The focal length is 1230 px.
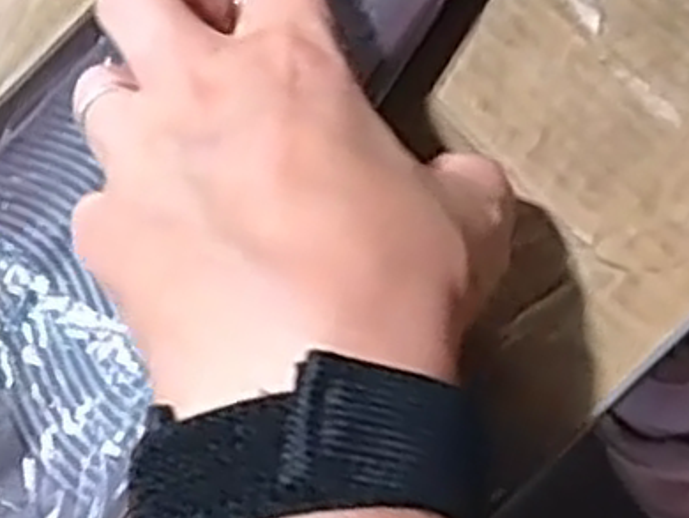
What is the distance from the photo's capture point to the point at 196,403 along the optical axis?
0.220m

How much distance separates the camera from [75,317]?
32.2cm

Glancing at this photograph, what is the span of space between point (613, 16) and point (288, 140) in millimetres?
146

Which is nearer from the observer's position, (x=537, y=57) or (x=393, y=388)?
(x=393, y=388)

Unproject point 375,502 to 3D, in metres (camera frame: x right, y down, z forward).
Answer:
(0.005, 0.040, 0.207)

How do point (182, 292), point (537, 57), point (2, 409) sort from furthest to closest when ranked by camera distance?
point (537, 57), point (2, 409), point (182, 292)

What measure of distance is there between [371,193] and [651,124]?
0.131m

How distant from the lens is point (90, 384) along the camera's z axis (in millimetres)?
319

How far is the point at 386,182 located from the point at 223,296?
0.044m

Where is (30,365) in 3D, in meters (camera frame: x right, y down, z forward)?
(-0.081, 0.027, 0.319)

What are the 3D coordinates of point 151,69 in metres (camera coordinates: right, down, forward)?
(-0.046, -0.045, 0.287)

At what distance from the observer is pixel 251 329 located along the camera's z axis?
223mm

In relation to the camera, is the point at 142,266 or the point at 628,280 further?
the point at 628,280

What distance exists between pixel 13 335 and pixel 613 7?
7.61 inches

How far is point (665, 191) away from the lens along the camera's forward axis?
0.340 metres

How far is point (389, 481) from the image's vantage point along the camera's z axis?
0.206 m

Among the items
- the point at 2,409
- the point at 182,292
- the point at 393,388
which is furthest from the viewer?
the point at 2,409

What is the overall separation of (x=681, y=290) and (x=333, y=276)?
0.139 metres

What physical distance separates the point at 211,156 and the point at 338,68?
0.040 meters

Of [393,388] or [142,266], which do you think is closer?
[393,388]

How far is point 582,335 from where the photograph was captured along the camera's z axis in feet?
1.081

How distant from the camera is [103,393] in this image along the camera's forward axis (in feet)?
1.045

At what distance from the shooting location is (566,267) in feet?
1.100
